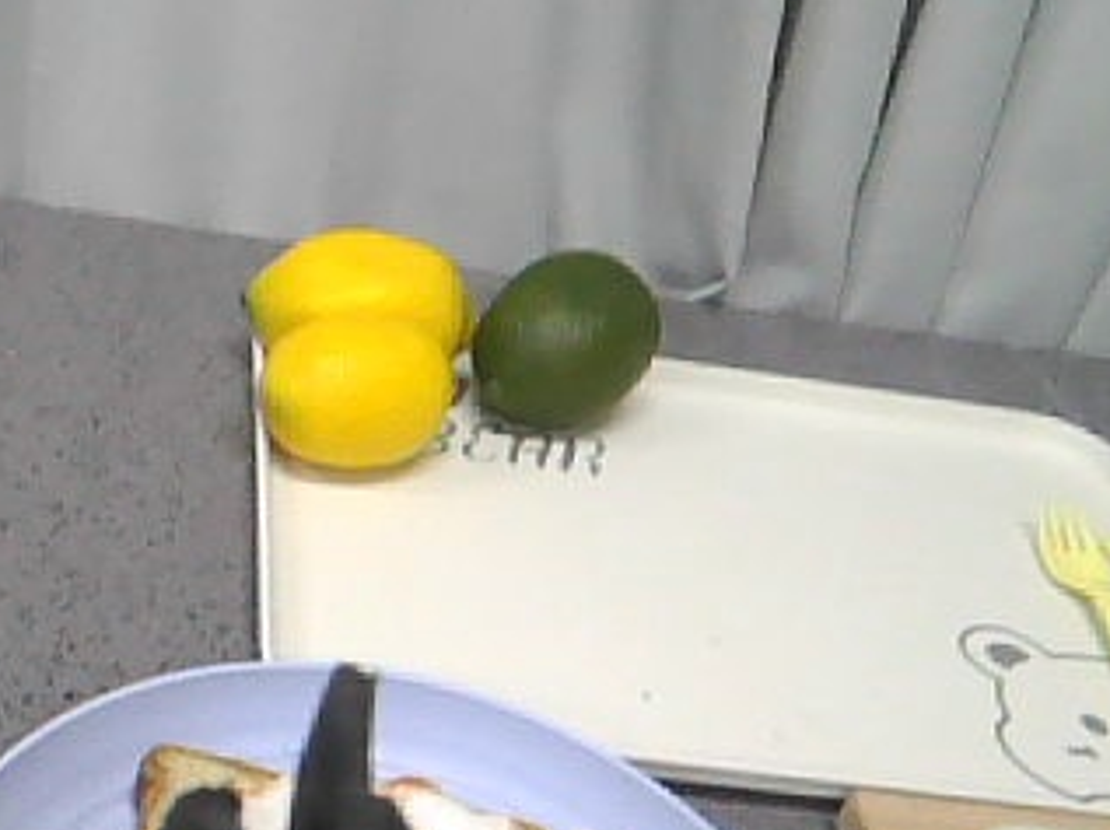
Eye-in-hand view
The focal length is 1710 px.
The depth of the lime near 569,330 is 656 millimeters.
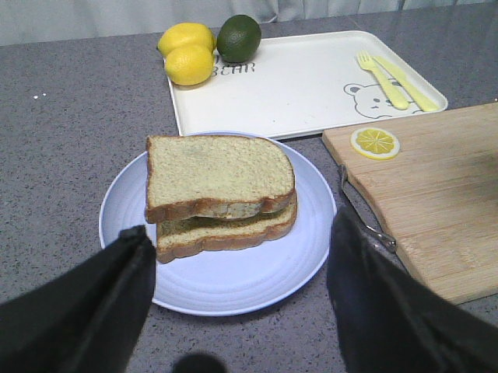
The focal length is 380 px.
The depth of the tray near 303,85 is 585 millimeters.
